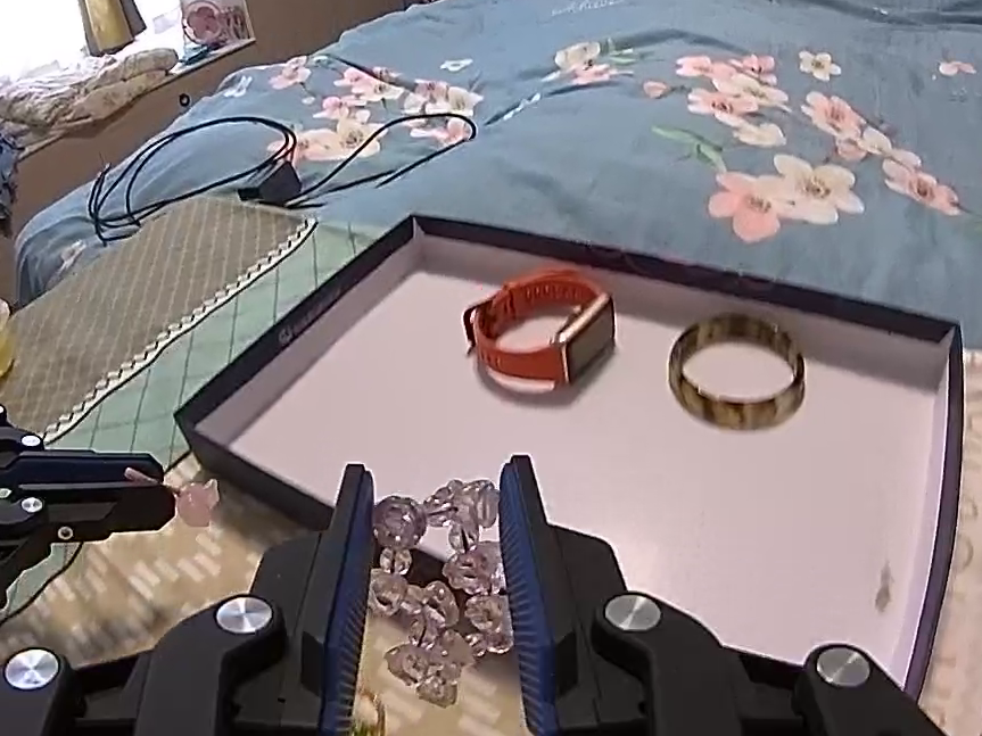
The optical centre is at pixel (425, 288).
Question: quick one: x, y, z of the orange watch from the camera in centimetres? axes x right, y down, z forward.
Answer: 7.0, 0.7, 30.6

